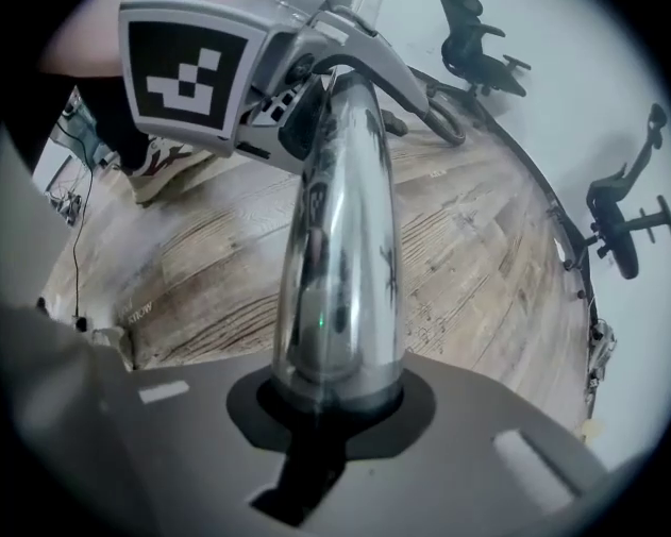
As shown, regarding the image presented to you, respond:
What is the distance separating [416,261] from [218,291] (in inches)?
13.07

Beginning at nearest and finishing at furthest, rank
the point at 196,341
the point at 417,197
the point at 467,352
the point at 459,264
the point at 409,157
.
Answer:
the point at 196,341 < the point at 467,352 < the point at 459,264 < the point at 417,197 < the point at 409,157

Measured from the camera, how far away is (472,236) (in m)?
0.309

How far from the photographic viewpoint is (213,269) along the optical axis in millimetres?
225

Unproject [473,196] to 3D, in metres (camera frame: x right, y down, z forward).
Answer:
(0.403, -0.206, 0.358)

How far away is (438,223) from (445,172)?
8.24 inches

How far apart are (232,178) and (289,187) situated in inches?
5.27

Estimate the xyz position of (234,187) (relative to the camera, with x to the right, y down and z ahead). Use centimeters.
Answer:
(-20.3, -16.0, 27.0)

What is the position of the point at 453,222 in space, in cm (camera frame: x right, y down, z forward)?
(26.9, -10.2, 31.1)

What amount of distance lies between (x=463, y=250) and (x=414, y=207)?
0.142 m

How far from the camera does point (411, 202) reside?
0.308 m

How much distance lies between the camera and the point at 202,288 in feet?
0.703

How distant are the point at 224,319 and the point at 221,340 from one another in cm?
3.2

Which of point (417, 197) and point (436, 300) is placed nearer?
point (436, 300)

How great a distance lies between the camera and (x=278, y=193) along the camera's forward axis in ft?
0.906

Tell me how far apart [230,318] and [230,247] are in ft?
0.375

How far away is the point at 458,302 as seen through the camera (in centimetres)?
25.8

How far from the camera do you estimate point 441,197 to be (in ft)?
1.082

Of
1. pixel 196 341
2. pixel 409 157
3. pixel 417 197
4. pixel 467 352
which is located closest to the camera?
pixel 196 341

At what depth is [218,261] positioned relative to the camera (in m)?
0.229

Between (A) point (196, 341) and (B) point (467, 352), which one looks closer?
(A) point (196, 341)

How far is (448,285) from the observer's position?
265mm

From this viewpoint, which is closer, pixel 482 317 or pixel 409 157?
pixel 482 317
